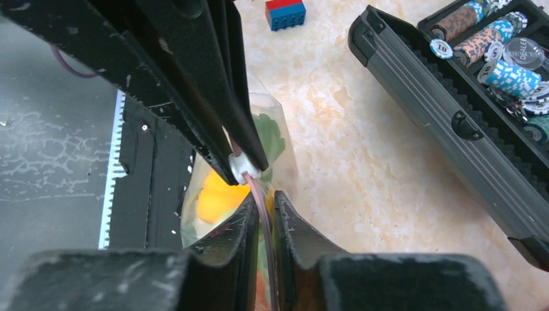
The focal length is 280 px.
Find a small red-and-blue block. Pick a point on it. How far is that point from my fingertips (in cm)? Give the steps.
Where the fingertips would meet: at (267, 196), depth: about 14.9 cm
Small red-and-blue block: at (285, 19), depth: about 49.3 cm
Ahead = object depth - fingertip depth = 49.3 - 14.9 = 34.4 cm
Right of the fingertips: about 2.2 cm
Down from the fingertips: about -26.4 cm
Straight-line distance = sqrt(ahead^2 + right^2 + down^2) = sqrt(34.4^2 + 2.2^2 + (-26.4)^2) = 43.4 cm
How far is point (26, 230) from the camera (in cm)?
39.4
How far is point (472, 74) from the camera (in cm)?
44.9
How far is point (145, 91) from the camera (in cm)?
9.1
